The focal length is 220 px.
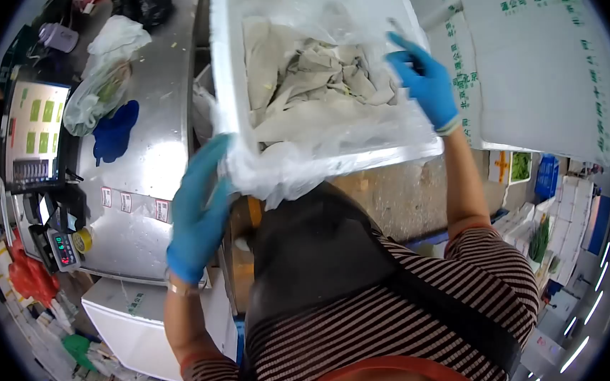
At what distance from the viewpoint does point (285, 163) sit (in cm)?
34.6

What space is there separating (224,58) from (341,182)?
4.075 ft

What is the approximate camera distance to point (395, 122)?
1.325ft

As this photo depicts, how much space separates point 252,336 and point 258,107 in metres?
0.549

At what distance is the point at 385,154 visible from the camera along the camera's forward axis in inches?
15.08

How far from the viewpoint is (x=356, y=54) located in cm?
55.7

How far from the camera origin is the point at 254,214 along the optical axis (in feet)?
4.645

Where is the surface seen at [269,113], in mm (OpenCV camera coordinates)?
(-91, -199, 537)

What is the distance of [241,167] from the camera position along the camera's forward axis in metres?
0.352

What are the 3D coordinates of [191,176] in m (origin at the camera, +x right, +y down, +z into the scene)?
(-0.128, -0.015, 0.225)

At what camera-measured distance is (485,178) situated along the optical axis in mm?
1683

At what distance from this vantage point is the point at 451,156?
288 mm

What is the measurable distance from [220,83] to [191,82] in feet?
1.082

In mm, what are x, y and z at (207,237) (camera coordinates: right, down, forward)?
(-107, 53, 222)

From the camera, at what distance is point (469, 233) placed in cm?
23.9
